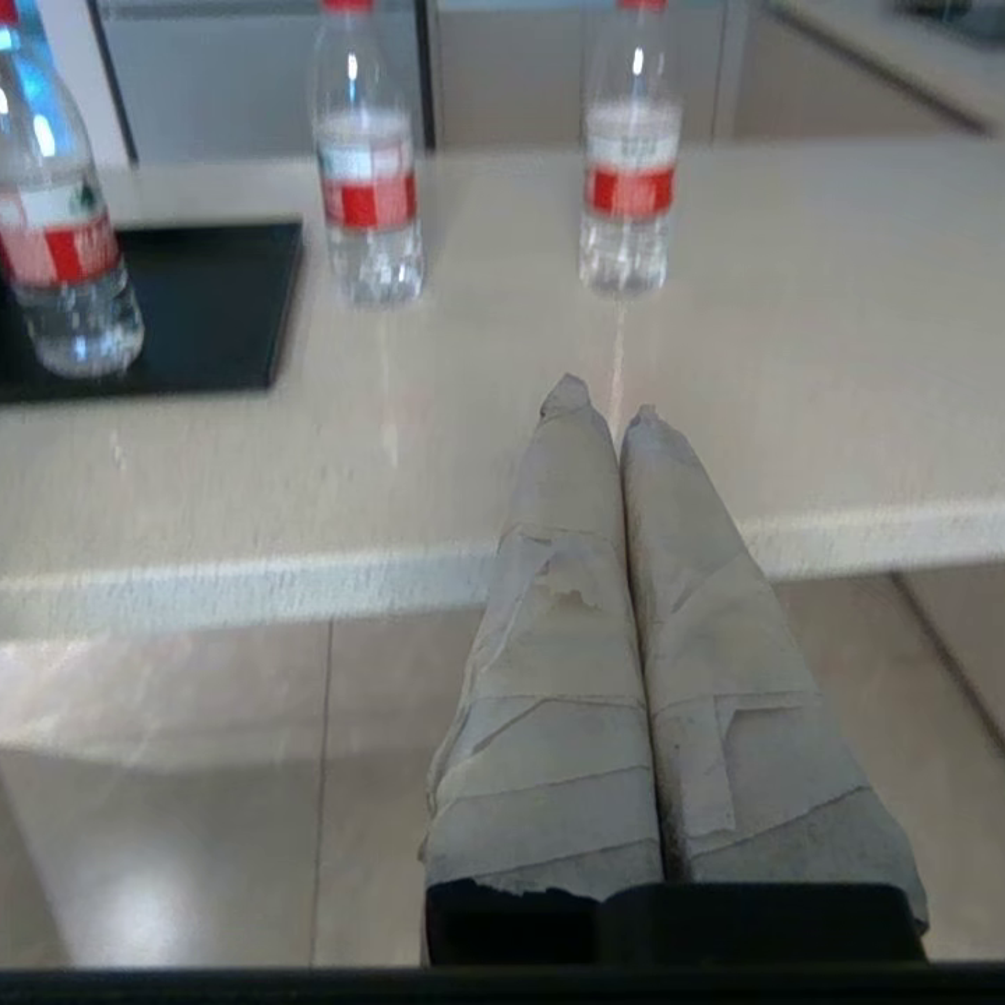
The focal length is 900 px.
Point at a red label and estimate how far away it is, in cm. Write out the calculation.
Pixel: (630, 197)
Edge pixels: (586, 194), (671, 191)
Apparent size = √((671 - 586)² + (194 - 191)²) = 85 px
Actual size ≈ 5.7 cm
Distance = focal length · actual size / apparent size = 900 · 5.7 / 85 = 60.4 cm
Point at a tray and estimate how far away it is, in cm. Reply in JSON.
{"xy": [215, 274], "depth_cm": 66.6}
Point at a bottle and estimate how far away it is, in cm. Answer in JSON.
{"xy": [23, 137], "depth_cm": 46.8}
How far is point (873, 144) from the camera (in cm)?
92.5
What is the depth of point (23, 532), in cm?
44.2
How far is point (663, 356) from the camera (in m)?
0.583
